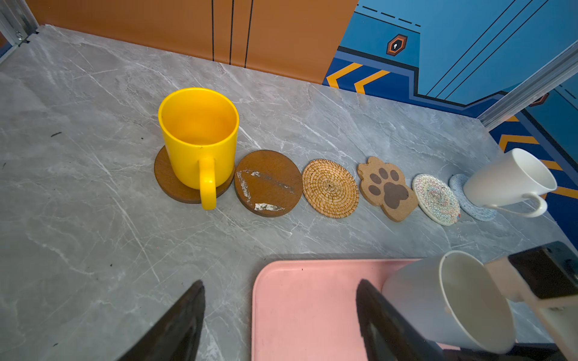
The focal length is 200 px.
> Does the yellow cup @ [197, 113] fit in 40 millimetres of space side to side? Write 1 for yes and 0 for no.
0
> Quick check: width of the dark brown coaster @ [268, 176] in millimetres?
A grasp on the dark brown coaster @ [268, 176] requires a jaw opening of about 106 millimetres.
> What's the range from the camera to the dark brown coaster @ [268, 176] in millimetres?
The camera is separated from the dark brown coaster @ [268, 176] by 319 millimetres.
